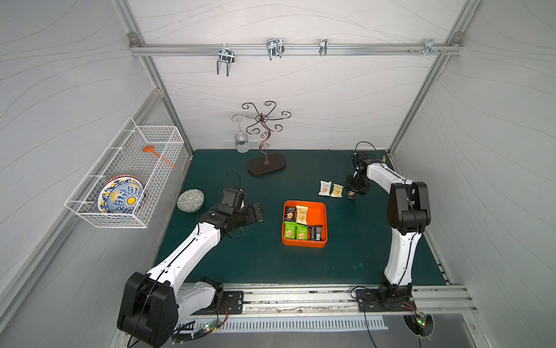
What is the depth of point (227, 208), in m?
0.644
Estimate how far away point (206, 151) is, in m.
1.249
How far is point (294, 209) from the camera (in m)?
0.962
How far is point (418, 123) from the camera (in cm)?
104.5
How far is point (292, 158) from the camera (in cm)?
118.1
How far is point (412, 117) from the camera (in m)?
1.069
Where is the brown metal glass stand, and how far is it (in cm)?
(275, 163), 116.2 cm
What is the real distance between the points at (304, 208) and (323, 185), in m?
0.168
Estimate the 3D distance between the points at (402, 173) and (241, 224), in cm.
94.4
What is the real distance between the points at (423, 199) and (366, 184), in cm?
28.0
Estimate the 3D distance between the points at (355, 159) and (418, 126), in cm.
43.6
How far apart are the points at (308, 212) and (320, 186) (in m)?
0.161
